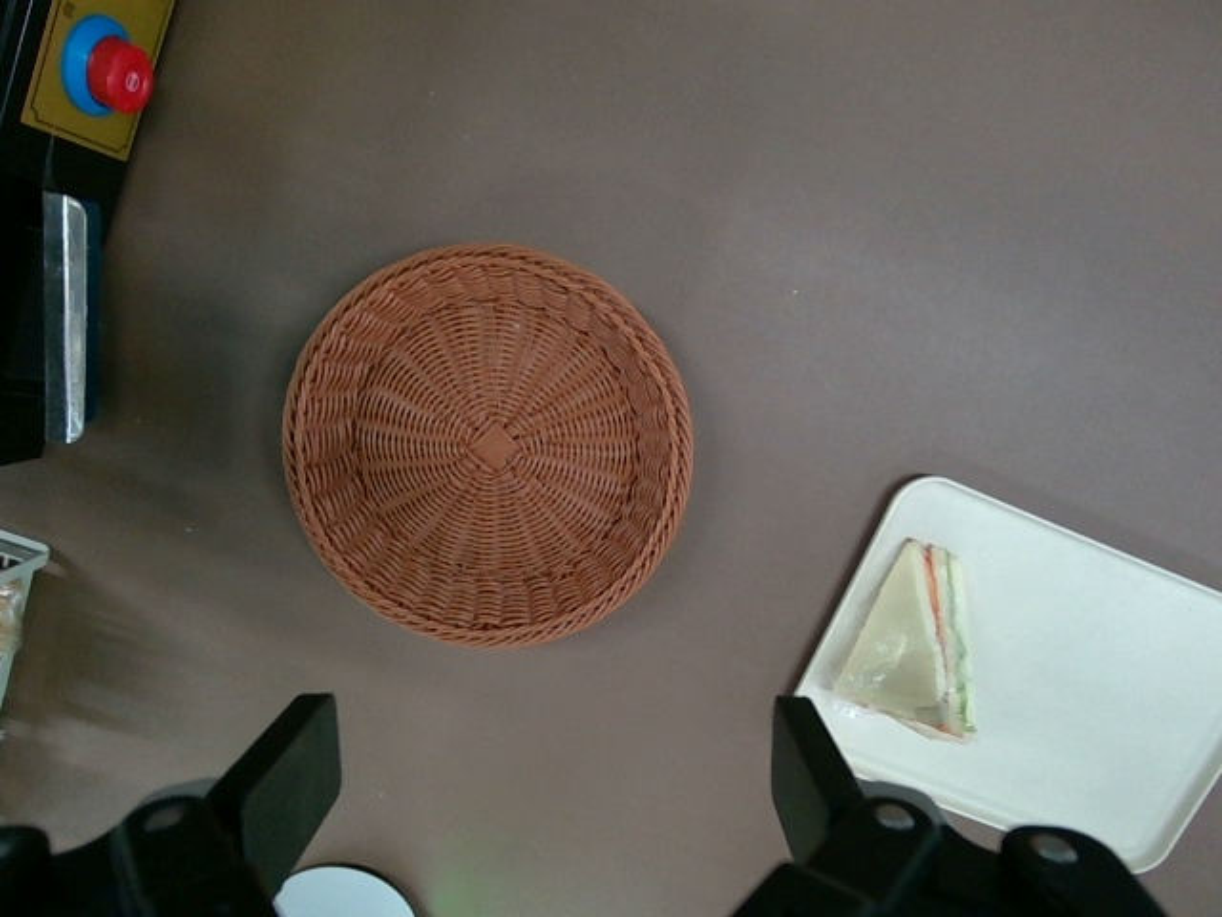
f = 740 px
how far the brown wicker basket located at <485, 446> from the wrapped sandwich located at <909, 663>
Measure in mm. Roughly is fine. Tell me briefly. ~396 millimetres
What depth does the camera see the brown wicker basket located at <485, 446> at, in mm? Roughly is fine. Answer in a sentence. Its depth is about 574 millimetres.
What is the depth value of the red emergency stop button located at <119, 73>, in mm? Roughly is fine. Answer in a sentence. That's 450 millimetres.
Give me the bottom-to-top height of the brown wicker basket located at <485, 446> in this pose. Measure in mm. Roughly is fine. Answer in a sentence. It's 58 millimetres tall.
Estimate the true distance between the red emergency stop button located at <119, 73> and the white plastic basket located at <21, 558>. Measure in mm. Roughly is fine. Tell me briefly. About 374 millimetres apart.
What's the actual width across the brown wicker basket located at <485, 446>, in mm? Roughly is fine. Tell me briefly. 291 millimetres or so.
